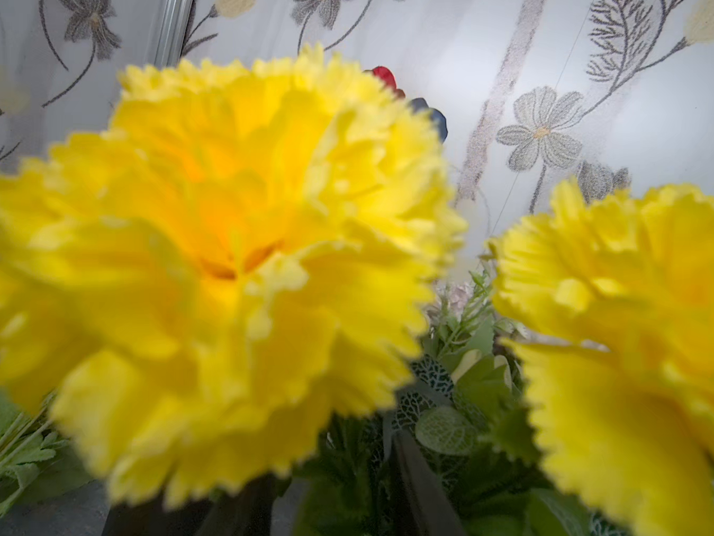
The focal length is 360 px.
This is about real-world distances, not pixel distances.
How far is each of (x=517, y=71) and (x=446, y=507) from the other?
0.508 metres

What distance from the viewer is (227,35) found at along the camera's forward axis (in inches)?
22.63

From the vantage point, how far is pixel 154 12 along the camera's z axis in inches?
21.80

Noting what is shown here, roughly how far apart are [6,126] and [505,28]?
2.212 ft

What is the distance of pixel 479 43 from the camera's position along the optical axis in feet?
1.542

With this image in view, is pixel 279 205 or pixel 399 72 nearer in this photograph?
pixel 279 205

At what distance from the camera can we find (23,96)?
0.445 metres

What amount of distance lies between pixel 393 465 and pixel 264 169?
76 mm

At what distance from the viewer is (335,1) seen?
520 millimetres

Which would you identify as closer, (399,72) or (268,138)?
(268,138)

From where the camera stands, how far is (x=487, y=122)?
1.561 feet

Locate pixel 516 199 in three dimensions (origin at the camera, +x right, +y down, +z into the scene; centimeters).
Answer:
(19.9, -8.2, 47.4)

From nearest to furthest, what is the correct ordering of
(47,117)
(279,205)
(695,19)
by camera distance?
(279,205), (695,19), (47,117)

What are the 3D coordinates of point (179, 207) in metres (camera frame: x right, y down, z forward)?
(-0.029, -0.009, 0.056)

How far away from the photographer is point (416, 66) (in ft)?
1.623

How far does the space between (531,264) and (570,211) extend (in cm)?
1.5

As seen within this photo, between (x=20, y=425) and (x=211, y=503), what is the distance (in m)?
0.220

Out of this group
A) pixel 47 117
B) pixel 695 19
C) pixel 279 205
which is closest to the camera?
pixel 279 205

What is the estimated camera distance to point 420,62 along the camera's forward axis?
1.618 ft

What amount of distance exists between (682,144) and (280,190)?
1.723 ft

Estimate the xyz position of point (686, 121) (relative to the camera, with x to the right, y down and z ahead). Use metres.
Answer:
(0.354, -0.150, 0.417)

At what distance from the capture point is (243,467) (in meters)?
0.047
